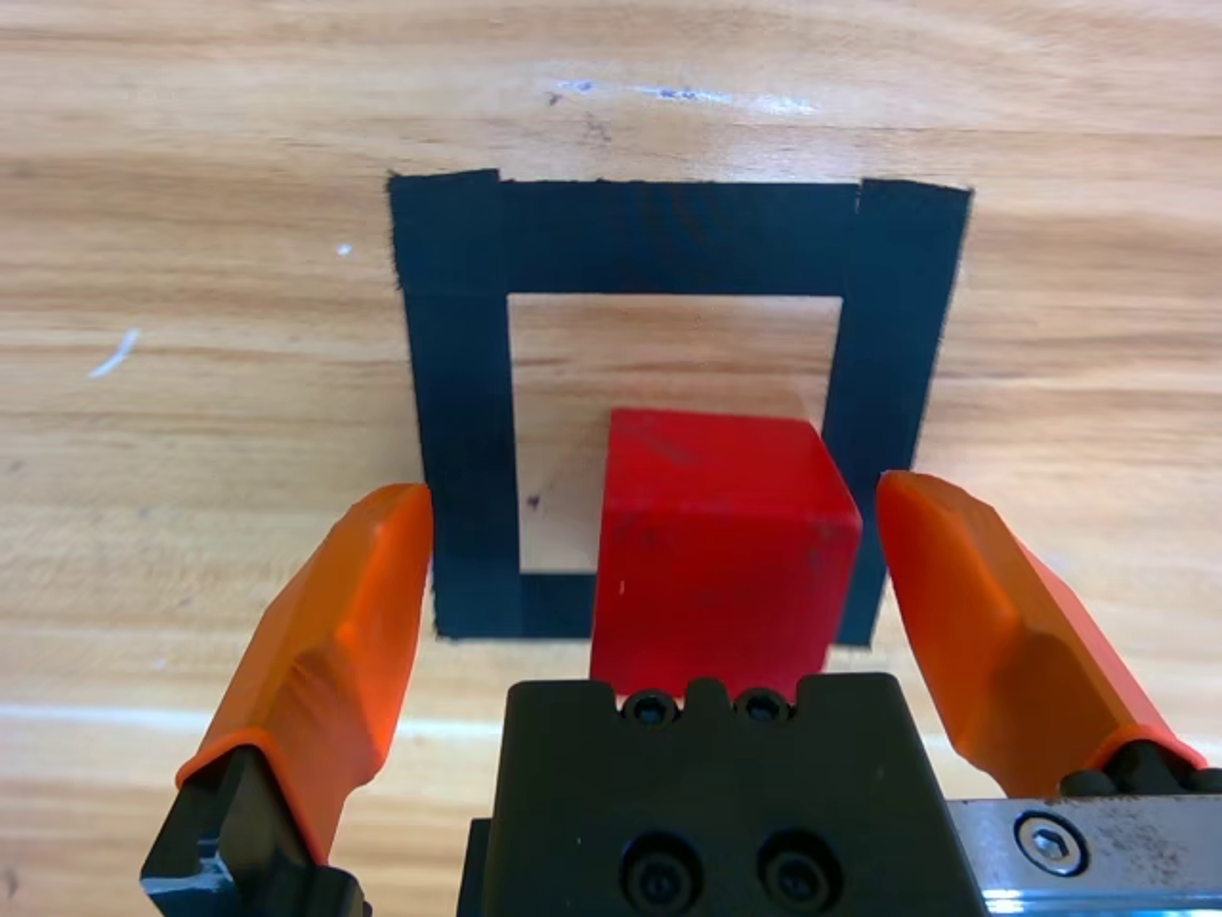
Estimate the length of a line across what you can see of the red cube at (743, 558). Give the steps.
Actual size ~ 3.9 cm
Opposite edges: (599, 548), (853, 567)
Apparent size = sqrt((853 - 599)**2 + (567 - 548)**2) = 255 px
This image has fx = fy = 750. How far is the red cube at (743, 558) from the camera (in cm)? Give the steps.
Depth = focal length * actual size / apparent size = 750 * 3.9 / 255 = 11.5 cm
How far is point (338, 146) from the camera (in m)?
0.130
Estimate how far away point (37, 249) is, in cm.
13.9
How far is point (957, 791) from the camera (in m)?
0.190
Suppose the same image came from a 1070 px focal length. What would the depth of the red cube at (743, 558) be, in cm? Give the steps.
Depth = focal length * actual size / apparent size = 1070 * 3.9 / 255 = 16.4 cm
